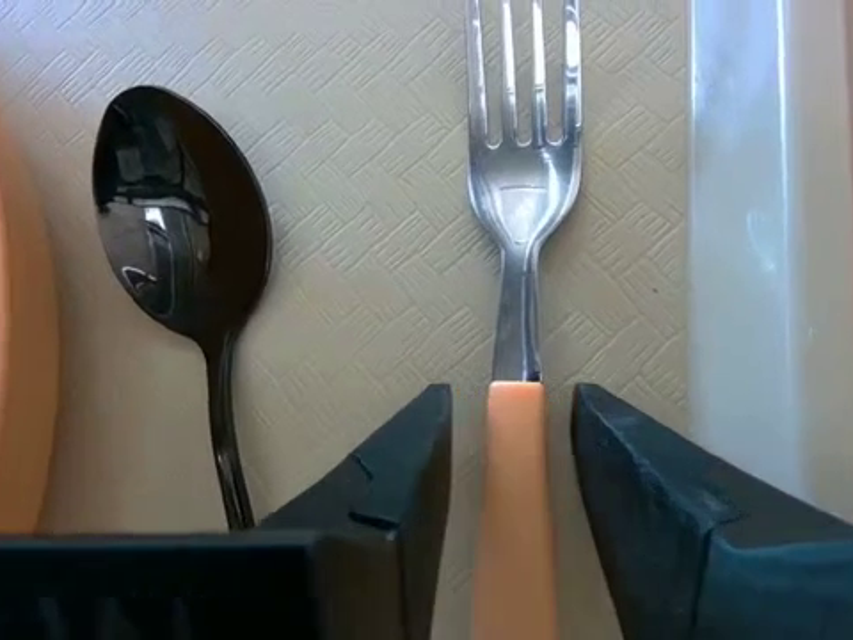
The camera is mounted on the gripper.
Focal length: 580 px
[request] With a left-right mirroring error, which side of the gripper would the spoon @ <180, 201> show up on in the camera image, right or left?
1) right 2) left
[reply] 1) right
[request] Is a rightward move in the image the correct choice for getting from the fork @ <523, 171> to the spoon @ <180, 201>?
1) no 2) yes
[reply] 1) no
